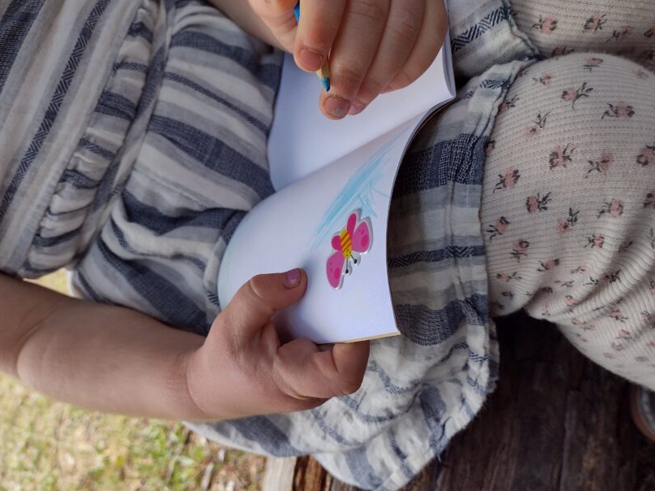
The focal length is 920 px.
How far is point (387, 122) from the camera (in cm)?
44.0
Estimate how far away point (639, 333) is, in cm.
42.4
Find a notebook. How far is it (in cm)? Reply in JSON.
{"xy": [333, 204], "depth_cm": 42.0}
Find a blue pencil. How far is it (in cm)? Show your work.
Location: (325, 62)
Edges: (295, 6), (330, 89)
Span in pixels = √((330 - 295)² + (89 - 6)²) = 90 px
Real span ≈ 3.6 cm
Distance from the camera = focal length × real span / span in pixels = 920 × 3.6 / 90 = 36.8 cm
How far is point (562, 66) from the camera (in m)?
0.401
